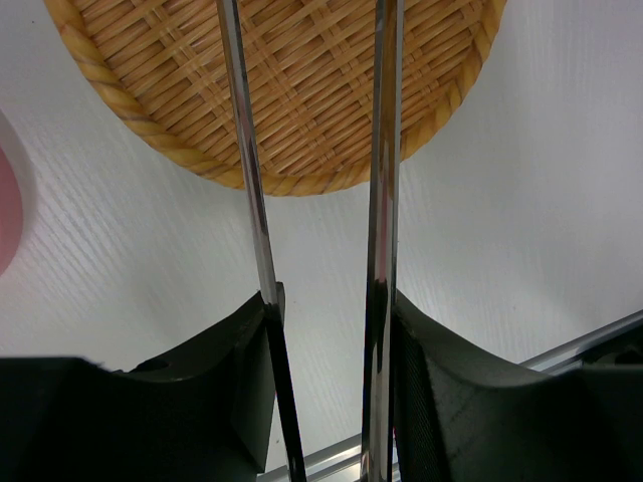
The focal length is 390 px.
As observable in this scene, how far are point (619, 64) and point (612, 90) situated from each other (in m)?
0.01

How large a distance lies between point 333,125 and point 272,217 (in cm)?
5.7

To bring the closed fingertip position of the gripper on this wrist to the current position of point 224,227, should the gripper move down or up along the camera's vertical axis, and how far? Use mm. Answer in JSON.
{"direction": "up", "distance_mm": 26}

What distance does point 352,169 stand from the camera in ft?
0.60

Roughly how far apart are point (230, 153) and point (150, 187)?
0.04 m

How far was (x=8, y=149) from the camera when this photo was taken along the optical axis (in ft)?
0.54

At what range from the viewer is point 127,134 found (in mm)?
172

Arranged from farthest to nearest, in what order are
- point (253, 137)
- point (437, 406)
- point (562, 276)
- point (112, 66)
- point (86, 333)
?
point (562, 276) > point (86, 333) > point (253, 137) > point (112, 66) > point (437, 406)

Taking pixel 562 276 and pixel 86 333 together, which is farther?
pixel 562 276

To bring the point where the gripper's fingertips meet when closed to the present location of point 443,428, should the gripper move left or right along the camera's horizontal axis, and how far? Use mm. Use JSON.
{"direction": "right", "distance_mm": 18}

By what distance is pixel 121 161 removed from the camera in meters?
0.18

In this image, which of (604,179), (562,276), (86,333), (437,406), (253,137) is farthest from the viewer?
(562,276)

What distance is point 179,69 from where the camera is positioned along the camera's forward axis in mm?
155

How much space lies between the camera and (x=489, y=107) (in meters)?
0.21

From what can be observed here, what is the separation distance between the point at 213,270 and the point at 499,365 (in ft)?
0.54

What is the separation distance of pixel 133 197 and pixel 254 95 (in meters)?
0.07

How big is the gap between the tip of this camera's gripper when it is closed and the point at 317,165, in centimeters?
6.3

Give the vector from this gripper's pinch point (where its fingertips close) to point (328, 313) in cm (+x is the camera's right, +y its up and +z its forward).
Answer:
(0.0, -2.5, 9.0)

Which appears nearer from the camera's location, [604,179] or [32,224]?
[32,224]

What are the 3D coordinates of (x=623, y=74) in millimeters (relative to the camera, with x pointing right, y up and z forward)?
(168, 94, 219)

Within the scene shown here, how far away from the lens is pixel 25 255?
7.18 inches

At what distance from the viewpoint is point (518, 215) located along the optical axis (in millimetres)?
243

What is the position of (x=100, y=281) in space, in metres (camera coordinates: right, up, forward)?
(-0.114, -0.020, 0.197)

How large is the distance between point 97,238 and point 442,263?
7.54 inches

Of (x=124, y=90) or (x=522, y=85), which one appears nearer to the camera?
(x=124, y=90)

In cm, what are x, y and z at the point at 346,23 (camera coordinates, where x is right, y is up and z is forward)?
(0.8, 9.4, 16.8)

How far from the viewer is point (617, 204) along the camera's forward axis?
0.853 ft
